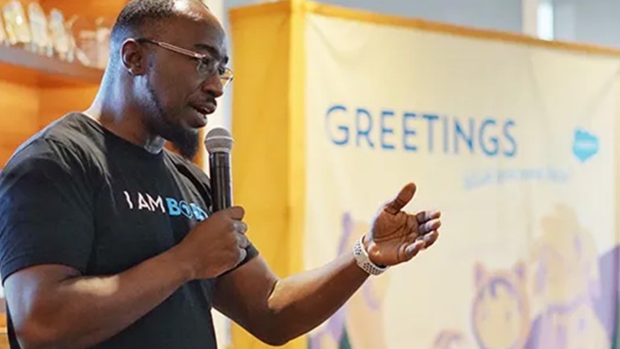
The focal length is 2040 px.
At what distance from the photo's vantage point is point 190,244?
2.86 m

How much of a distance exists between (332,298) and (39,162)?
33.0 inches

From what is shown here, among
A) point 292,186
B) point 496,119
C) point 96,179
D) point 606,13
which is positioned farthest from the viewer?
point 606,13

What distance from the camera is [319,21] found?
6.30 meters

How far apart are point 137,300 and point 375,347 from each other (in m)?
3.84

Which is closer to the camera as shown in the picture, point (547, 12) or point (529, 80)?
point (529, 80)

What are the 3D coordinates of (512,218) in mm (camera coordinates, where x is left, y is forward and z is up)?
(-726, 7346, -159)

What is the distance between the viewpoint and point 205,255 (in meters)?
2.86

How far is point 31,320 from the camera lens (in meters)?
2.71

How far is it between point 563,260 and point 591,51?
0.89 meters

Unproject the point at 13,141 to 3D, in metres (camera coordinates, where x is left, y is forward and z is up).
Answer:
(0.92, 6.35, 0.10)

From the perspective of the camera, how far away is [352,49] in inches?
255

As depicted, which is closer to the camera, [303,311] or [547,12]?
[303,311]

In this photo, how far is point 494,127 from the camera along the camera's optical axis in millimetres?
7275

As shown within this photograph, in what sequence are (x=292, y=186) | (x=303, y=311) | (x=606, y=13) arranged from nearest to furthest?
(x=303, y=311) → (x=292, y=186) → (x=606, y=13)

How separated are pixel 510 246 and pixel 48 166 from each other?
4.58 metres

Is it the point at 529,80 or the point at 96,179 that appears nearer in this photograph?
the point at 96,179

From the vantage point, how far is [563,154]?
776 centimetres

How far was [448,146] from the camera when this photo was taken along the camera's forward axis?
22.9 feet

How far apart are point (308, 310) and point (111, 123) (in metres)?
0.58

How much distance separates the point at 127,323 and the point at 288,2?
3469mm

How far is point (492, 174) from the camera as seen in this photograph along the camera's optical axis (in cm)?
726

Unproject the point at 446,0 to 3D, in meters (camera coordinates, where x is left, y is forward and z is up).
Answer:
(-0.65, 9.72, 0.83)
